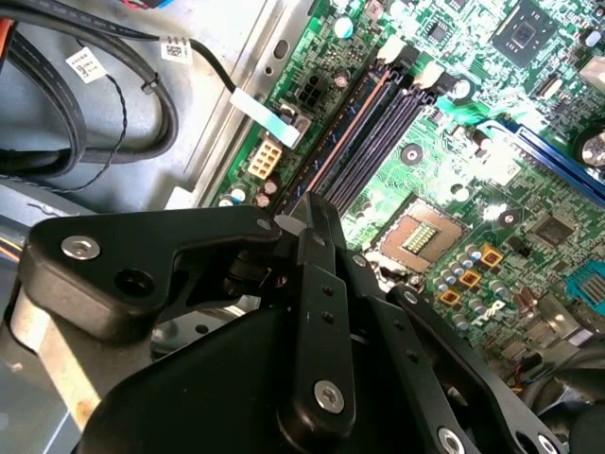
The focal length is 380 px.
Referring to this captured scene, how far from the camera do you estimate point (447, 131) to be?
0.633 ft

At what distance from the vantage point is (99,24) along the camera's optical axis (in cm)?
15.7

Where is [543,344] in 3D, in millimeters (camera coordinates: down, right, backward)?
(82, 167, -255)

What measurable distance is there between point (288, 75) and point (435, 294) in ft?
0.548

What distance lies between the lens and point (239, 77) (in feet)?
0.629

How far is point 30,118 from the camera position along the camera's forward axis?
197 millimetres

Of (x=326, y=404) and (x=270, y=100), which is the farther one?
(x=270, y=100)

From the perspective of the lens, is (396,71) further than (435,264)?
No

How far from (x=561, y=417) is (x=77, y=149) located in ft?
0.950

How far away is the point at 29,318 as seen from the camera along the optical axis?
2.70 inches

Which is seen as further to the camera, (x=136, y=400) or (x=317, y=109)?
(x=317, y=109)

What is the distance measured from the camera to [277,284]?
0.111m

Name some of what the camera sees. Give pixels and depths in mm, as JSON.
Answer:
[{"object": "ram", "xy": [345, 127], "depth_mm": 164}, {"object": "white power connector", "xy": [265, 156], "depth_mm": 188}]

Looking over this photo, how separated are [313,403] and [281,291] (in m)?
0.048

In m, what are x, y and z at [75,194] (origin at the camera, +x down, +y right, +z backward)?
(-0.019, -0.137, -0.224)

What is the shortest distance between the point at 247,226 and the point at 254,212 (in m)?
0.011

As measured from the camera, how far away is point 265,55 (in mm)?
184

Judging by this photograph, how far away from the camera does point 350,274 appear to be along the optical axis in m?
0.114
